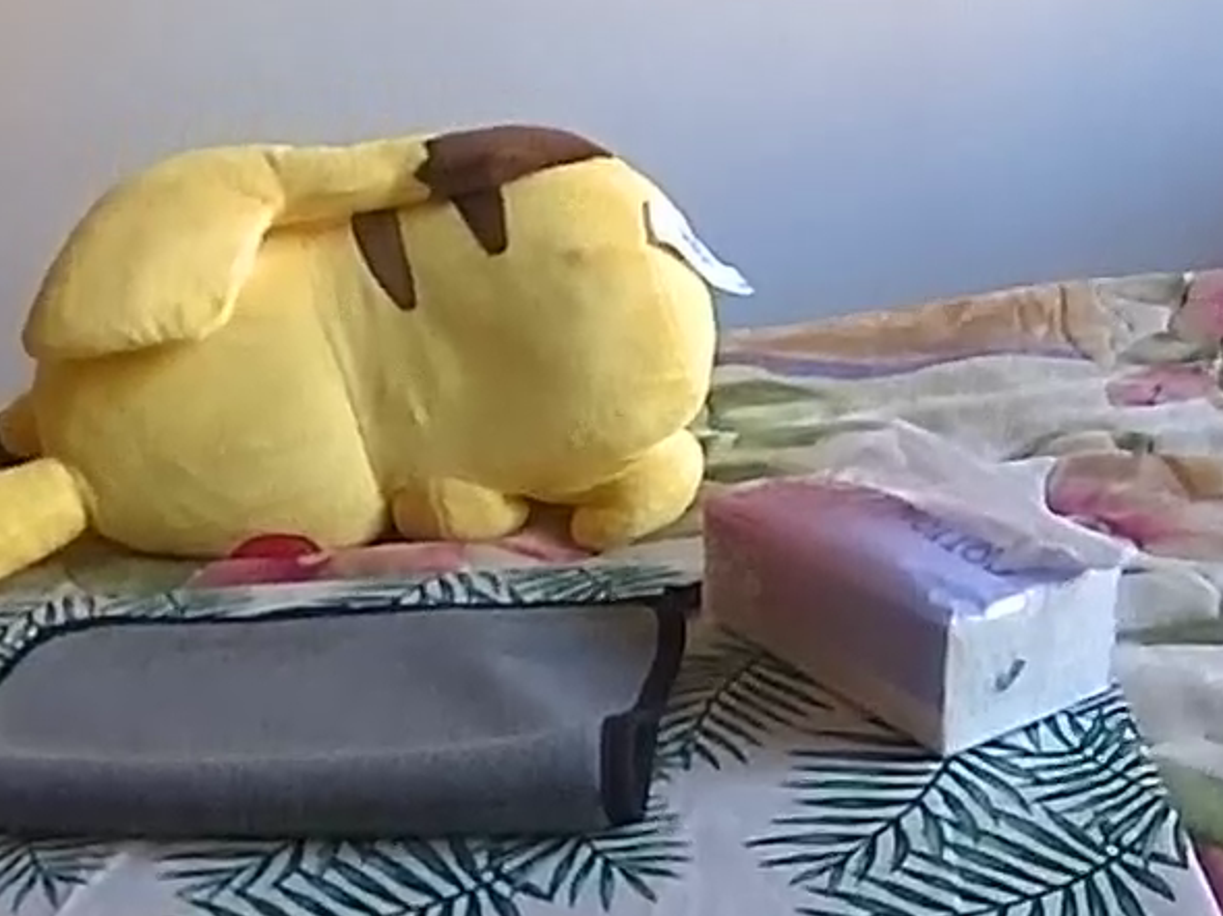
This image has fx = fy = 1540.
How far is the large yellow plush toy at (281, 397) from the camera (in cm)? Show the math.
Physical size ≈ 21.1 cm
Edges: (258, 147), (295, 533)
Size in the image = √((295 − 258)² + (533 − 147)²) = 388 px
Depth = focal length × physical size / size in the image = 1540 × 21.1 / 388 = 83.7 cm
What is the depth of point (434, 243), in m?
0.79
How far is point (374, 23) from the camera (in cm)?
169.0
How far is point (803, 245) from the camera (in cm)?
171.2
